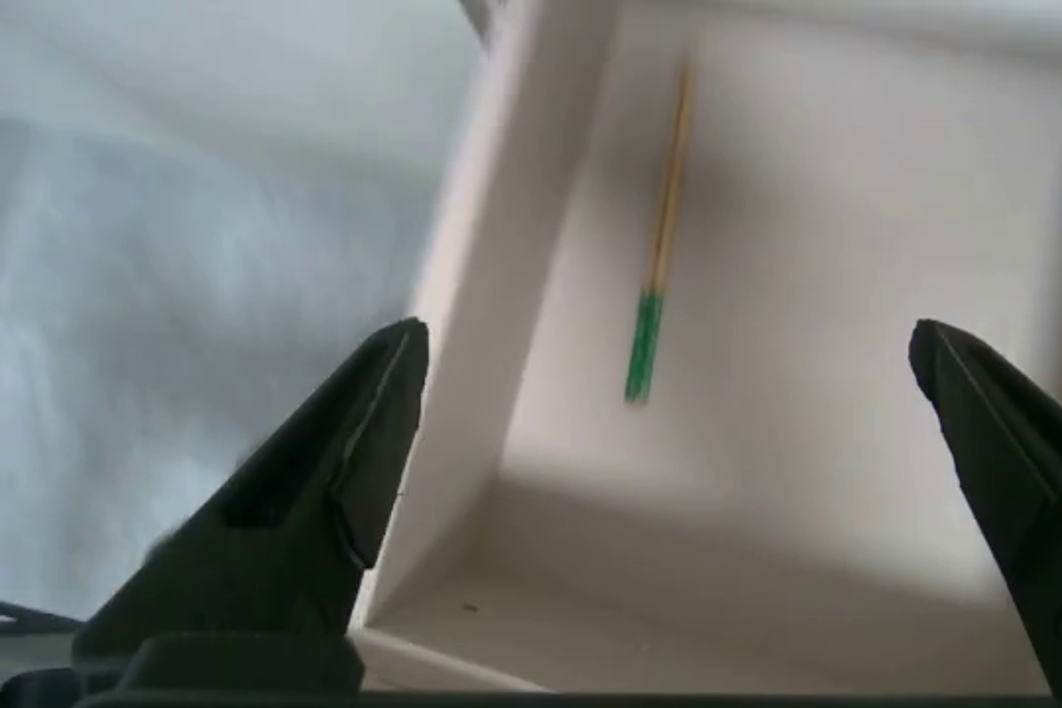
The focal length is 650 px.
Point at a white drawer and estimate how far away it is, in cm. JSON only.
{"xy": [518, 335], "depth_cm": 39.8}
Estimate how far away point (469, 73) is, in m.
0.350
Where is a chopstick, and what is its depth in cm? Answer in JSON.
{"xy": [665, 215], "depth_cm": 42.8}
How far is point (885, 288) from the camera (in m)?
0.410
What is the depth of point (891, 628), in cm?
38.5
